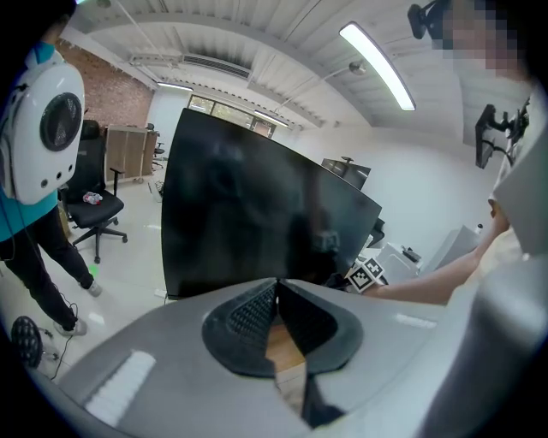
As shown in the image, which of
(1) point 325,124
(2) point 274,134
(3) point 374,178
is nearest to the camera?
(3) point 374,178

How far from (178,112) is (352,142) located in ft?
16.891

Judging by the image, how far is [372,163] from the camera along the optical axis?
187.7 centimetres

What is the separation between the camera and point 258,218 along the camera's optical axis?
0.728 ft

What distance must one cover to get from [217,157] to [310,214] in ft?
0.669

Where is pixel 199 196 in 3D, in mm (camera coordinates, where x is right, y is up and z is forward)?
(-110, 31, 171)

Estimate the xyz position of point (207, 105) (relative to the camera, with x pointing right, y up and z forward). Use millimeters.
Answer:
(-2292, 3820, 3264)

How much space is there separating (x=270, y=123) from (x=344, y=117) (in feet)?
9.322

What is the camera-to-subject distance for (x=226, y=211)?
19.6 cm

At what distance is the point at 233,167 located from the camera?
176 mm

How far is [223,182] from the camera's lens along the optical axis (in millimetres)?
178

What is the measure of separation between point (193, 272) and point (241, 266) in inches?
3.65

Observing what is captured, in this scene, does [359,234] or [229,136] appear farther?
[359,234]

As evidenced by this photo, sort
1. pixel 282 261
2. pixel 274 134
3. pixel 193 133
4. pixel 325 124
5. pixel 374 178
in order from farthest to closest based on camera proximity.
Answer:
pixel 274 134 → pixel 325 124 → pixel 374 178 → pixel 282 261 → pixel 193 133

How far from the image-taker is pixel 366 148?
1986mm

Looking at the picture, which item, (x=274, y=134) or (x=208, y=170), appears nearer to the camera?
(x=208, y=170)

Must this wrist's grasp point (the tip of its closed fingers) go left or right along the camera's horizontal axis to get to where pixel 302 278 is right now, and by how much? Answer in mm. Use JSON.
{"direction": "right", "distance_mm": 70}

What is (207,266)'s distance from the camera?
0.215m

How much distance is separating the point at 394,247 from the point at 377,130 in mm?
2459

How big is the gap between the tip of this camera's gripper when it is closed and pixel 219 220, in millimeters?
138

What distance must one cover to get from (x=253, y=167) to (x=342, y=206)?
23.7 cm

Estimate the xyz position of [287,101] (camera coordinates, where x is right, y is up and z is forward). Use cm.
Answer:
(27.1, 264.7, 233.7)

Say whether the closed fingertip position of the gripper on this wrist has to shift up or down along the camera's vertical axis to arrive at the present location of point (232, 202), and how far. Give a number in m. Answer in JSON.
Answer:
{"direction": "up", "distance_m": 0.078}

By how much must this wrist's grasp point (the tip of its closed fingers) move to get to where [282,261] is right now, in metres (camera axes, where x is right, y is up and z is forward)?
(0.008, -0.045, 0.175)

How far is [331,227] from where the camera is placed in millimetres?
313

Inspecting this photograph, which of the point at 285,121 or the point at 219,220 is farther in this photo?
the point at 285,121

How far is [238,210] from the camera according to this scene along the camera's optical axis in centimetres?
20.2
